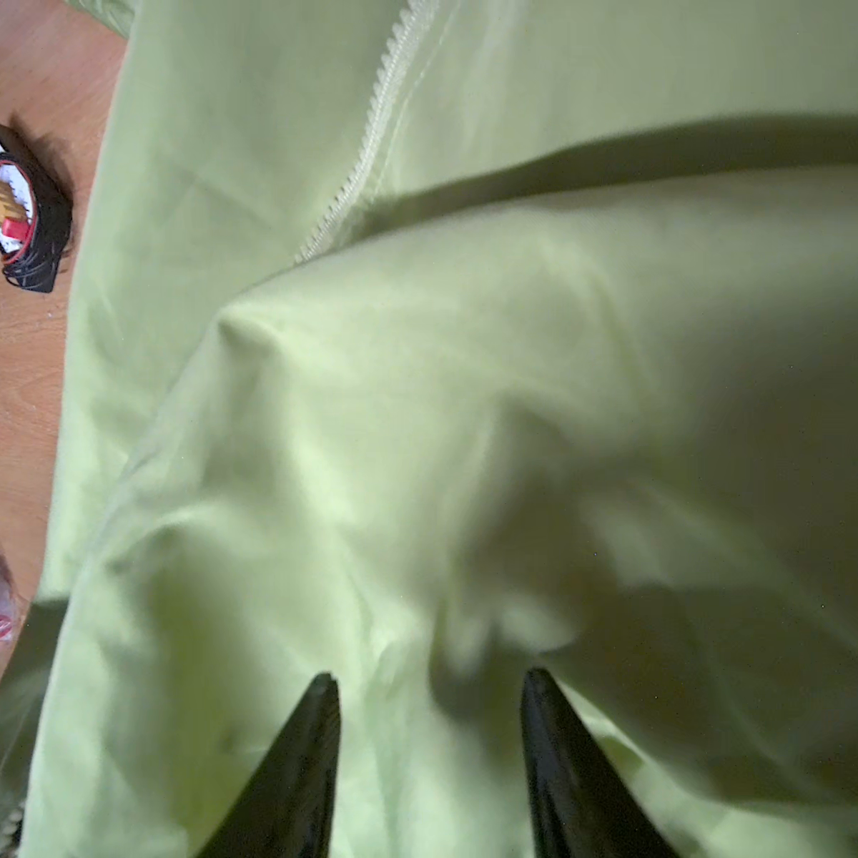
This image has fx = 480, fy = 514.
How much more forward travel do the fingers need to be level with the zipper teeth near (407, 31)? About 77 millimeters.
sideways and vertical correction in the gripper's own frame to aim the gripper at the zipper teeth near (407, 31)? Move the gripper 2 millimeters to the left and 114 millimeters up.
